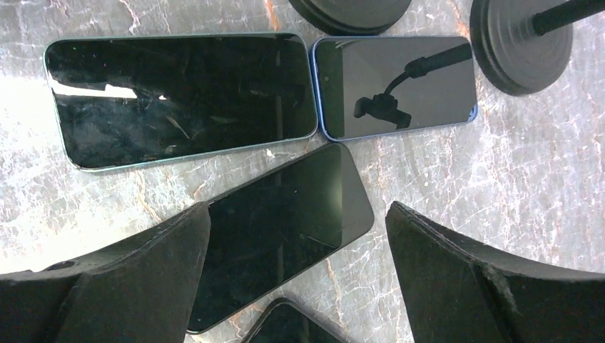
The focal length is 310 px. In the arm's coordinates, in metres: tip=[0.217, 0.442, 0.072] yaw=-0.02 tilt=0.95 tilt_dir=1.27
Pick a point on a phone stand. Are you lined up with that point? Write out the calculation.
Phone stand: pixel (521, 30)
Going straight down, the gripper lands at: (268, 199)
Gap right in the image ~ 0.218 m
Gap up in the image ~ 0.140 m
Image right, in the arm's axes = (cos(yaw), sin(yaw)) = (cos(-0.02), sin(-0.02)) = (1.000, -0.020)
Image up, in the arm's axes = (-sin(yaw), cos(yaw)) = (0.020, 1.000)
Move = gap right * image right + gap up * image up = 0.218 * (1.000, -0.020) + 0.140 * (0.020, 1.000) = (0.221, 0.136) m
New position = tip + move = (0.217, 0.442) + (0.221, 0.136) = (0.438, 0.578) m
Length of the move = sqrt(0.221**2 + 0.136**2) = 0.259 m
Lined up (within 0.02 m)? 0.259 >= 0.02, so no
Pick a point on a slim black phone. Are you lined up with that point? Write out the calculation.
Slim black phone: pixel (394, 81)
Going straight down, the gripper lands at: (268, 199)
Gap right in the image ~ 0.095 m
Gap up in the image ~ 0.086 m
Image right, in the arm's axes = (cos(yaw), sin(yaw)) = (cos(-0.02), sin(-0.02)) = (1.000, -0.020)
Image up, in the arm's axes = (-sin(yaw), cos(yaw)) = (0.020, 1.000)
Move = gap right * image right + gap up * image up = 0.095 * (1.000, -0.020) + 0.086 * (0.020, 1.000) = (0.097, 0.084) m
New position = tip + move = (0.217, 0.442) + (0.097, 0.084) = (0.314, 0.526) m
Length of the move = sqrt(0.097**2 + 0.084**2) = 0.128 m
Lined up (within 0.02 m)? 0.128 >= 0.02, so no
